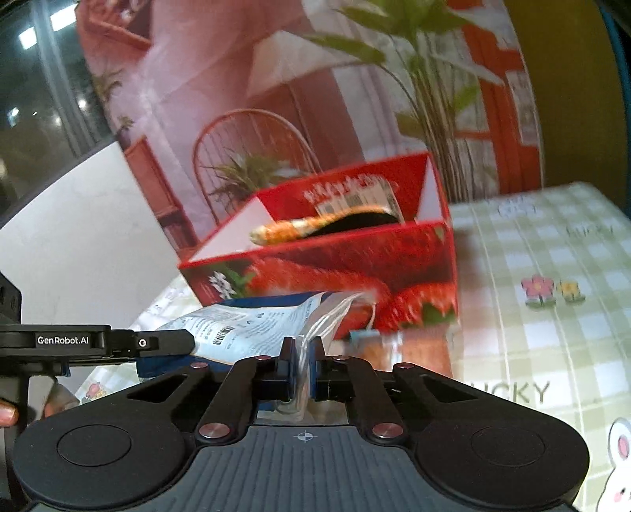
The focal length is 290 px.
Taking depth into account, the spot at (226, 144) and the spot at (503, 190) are 70.3 cm apart.
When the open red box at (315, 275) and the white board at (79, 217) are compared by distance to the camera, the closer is the open red box.
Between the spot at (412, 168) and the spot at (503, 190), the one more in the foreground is the spot at (412, 168).
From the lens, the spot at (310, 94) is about 56.5 cm away.
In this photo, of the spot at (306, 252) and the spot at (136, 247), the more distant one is the spot at (136, 247).
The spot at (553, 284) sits 24.6 cm from the camera.
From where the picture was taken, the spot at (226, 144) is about 74.1 cm away.
